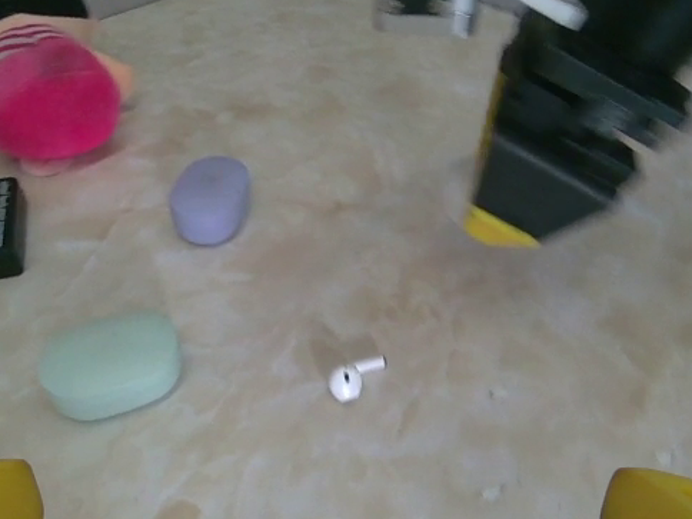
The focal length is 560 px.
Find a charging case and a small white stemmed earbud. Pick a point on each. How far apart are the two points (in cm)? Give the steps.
Charging case: at (107, 366), depth: about 23.7 cm
Small white stemmed earbud: at (346, 381), depth: about 25.3 cm
Gap across the image: about 10.2 cm
Depth gap = 25.3 - 23.7 = 1.6 cm
Distance = sqrt(gap across the image^2 + depth gap^2) = sqrt(10.2^2 + 1.6^2) = 10.3 cm
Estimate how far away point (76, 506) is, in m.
0.219
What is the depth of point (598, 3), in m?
0.199
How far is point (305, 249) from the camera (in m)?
0.326
